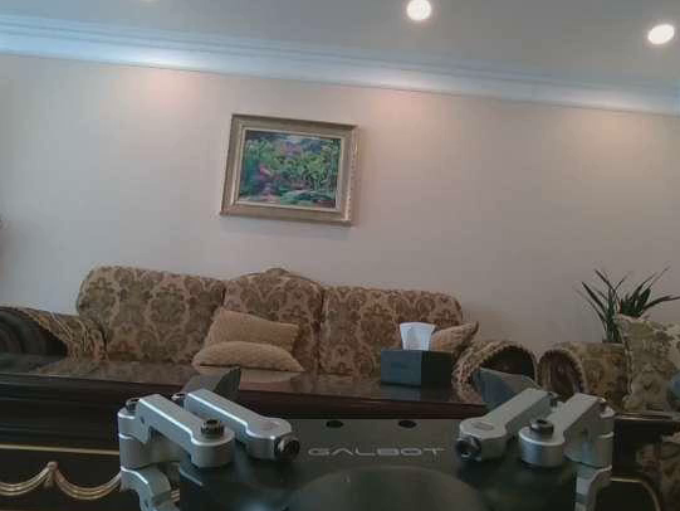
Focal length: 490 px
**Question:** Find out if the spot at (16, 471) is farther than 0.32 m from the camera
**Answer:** Yes.

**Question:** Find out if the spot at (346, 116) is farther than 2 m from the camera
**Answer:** Yes.

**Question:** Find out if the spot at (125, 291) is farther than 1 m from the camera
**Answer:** Yes.

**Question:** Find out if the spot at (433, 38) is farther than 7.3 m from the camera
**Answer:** No.

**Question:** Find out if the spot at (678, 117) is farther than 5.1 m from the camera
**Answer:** No.

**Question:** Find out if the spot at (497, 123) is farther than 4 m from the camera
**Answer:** No.

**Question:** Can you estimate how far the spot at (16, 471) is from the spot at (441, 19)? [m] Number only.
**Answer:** 2.93

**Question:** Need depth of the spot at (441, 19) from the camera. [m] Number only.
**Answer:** 2.86

